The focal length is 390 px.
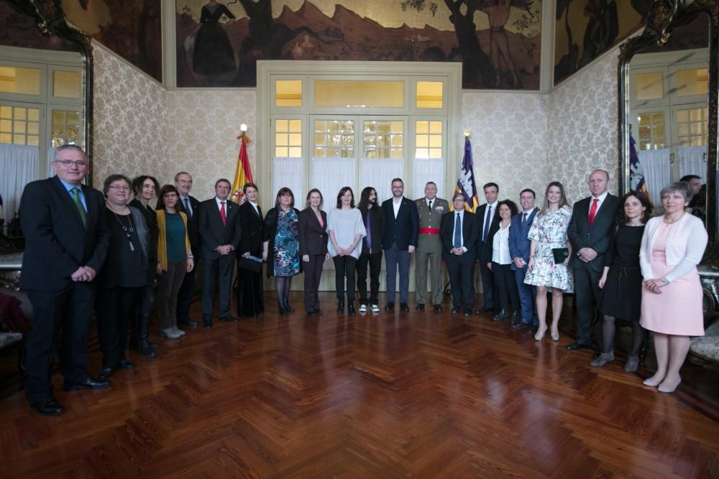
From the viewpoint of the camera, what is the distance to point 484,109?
6.80m

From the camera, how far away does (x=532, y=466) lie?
77.5 inches

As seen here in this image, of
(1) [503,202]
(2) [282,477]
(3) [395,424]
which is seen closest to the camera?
(2) [282,477]

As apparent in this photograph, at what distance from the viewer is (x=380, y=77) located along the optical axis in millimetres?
6801

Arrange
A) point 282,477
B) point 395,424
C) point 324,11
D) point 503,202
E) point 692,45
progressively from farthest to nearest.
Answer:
point 324,11 > point 503,202 > point 692,45 > point 395,424 > point 282,477

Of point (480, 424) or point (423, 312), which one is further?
point (423, 312)

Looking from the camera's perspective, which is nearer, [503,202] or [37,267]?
[37,267]

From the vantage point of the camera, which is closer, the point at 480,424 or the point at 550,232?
the point at 480,424

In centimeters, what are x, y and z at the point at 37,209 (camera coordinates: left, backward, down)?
(201, -244, -19)

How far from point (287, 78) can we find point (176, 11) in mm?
2139

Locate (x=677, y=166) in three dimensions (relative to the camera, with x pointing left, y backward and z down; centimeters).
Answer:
(-309, -379, -71)

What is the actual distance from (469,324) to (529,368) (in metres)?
1.41

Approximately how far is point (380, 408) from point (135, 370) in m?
2.07

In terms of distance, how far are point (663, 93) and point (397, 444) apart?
4.40 m

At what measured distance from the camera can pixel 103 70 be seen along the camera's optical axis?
5.06 m

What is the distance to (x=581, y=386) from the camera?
117 inches

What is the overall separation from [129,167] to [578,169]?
21.8ft

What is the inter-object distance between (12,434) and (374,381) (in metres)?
2.23

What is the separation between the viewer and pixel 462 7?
664 cm

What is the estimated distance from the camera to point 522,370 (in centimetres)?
329

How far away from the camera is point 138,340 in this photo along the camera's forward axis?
3637mm

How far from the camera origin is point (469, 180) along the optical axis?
21.5 ft

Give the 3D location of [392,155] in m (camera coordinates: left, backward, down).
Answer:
(-0.58, -6.91, -1.49)
